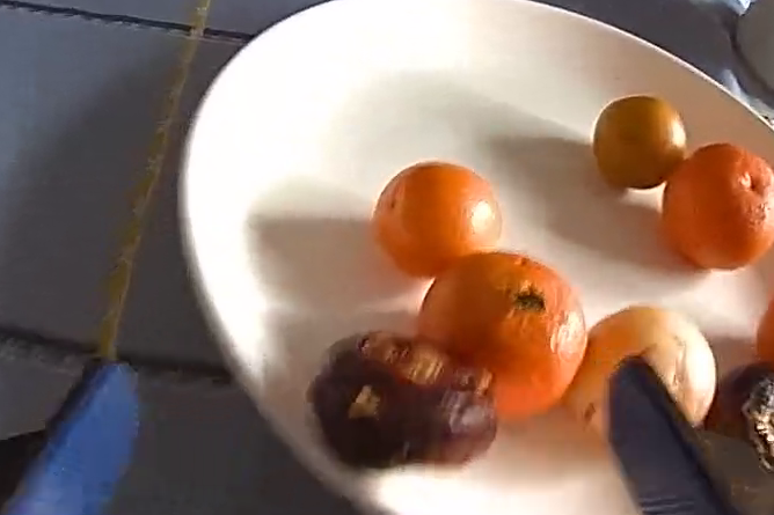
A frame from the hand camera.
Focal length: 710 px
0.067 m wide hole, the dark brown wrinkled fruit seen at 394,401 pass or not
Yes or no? Yes.
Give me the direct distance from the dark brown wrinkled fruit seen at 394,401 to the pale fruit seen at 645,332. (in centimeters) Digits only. 8
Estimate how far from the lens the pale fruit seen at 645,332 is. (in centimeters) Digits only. 18
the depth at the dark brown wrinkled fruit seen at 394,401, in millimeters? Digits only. 143
